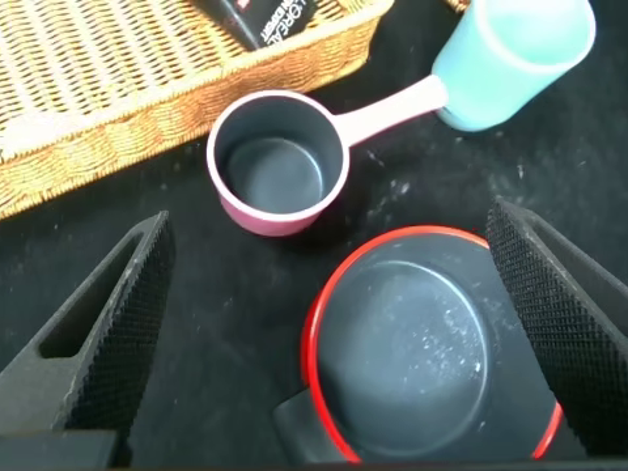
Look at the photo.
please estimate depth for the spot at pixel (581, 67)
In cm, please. 38.4 cm
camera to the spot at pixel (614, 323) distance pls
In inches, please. 3.3 in
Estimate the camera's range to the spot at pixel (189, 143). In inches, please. 12.2 in
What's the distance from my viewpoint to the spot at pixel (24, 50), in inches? 11.8 in
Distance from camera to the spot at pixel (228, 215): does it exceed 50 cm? No
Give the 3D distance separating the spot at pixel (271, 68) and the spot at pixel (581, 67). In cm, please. 29.1 cm
